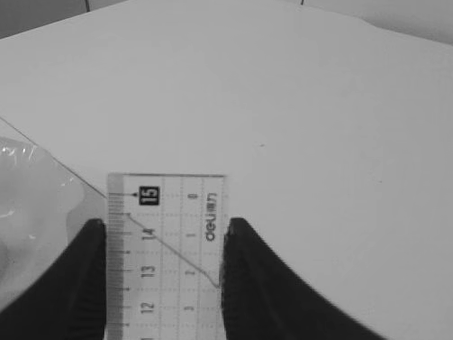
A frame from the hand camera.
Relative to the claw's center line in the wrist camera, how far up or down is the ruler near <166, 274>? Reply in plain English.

In gripper coordinates, the vertical delta from the gripper's pointing axis to the ruler near <166, 274> is 0.8 cm down.

